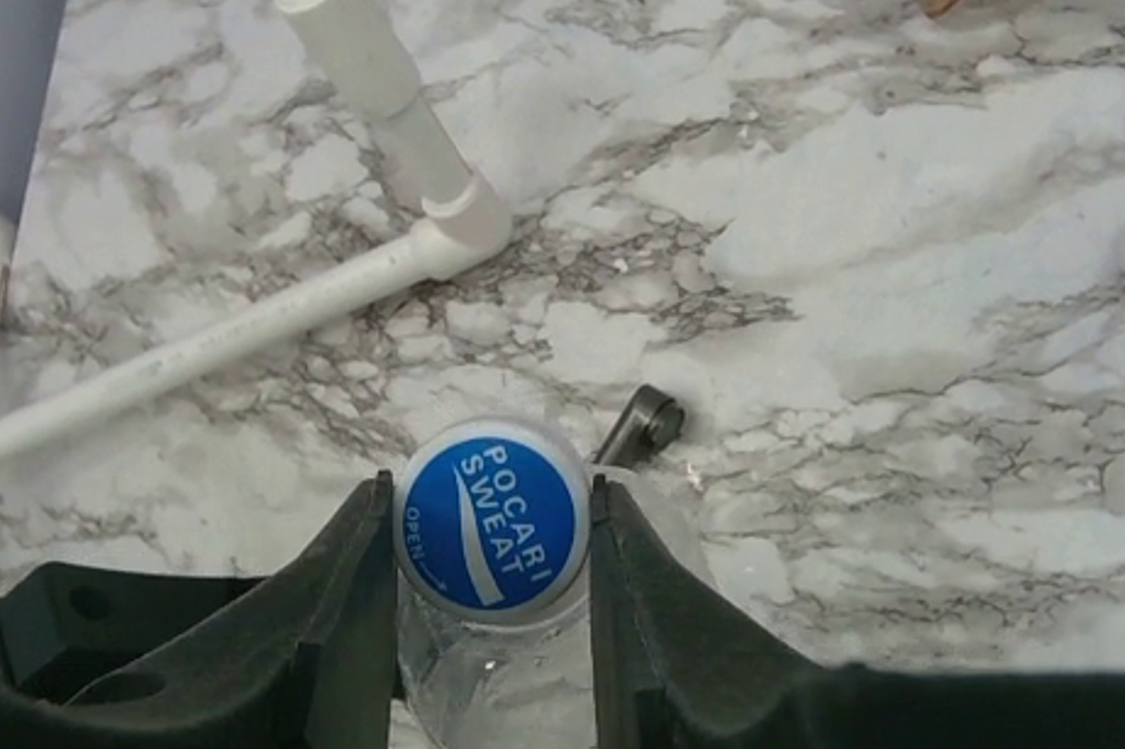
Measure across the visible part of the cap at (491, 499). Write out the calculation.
Real span ≈ 3.0 cm
Edges: (491, 418), (491, 620)
Apparent span = 620 - 418 = 202 px
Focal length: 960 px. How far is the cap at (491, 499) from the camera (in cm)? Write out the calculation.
Distance from the camera = focal length · real span / apparent span = 960 · 3.0 / 202 = 14.3 cm
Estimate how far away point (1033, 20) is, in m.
0.41
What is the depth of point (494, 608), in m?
0.14
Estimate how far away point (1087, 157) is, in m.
0.40
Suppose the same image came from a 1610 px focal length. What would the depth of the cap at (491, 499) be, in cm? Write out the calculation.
Distance from the camera = focal length · real span / apparent span = 1610 · 3.0 / 202 = 23.9 cm
